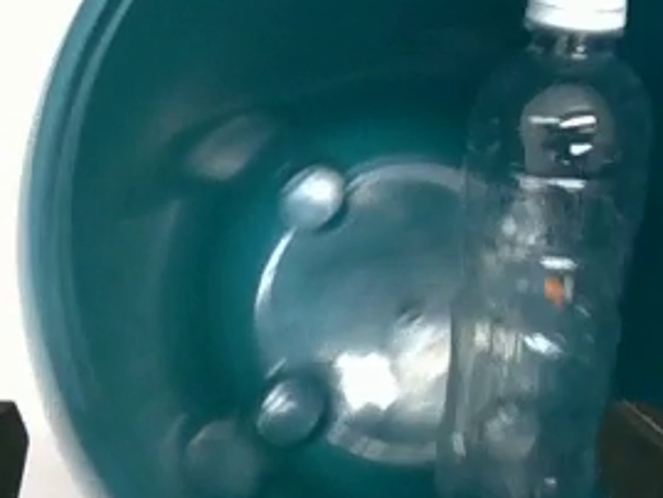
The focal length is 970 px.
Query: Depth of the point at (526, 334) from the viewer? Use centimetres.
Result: Around 33.9 cm.
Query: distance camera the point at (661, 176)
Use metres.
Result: Around 0.380 m.
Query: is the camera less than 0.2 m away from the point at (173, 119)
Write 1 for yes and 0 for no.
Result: 0
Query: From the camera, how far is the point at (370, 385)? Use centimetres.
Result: Around 48.9 cm.
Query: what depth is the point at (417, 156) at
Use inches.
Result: Around 19.5 in.
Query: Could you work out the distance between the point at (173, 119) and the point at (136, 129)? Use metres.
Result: Around 0.033 m.
